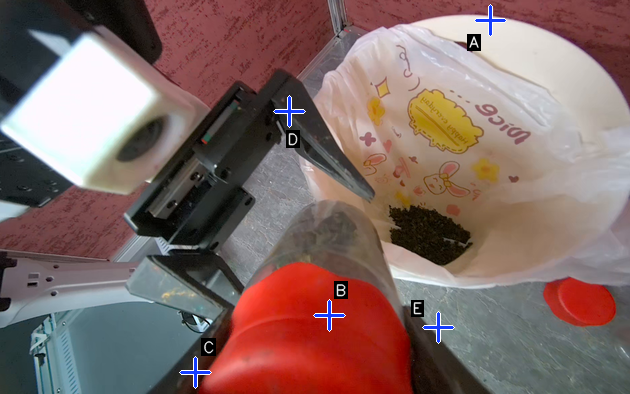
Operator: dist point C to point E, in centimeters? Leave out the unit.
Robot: 45.4
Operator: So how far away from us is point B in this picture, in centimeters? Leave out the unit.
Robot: 6.5
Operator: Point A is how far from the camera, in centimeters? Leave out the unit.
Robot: 22.9
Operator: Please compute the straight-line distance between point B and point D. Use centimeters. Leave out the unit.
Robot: 10.2
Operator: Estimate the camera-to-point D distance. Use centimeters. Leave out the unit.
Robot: 12.9
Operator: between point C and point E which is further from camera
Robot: point E
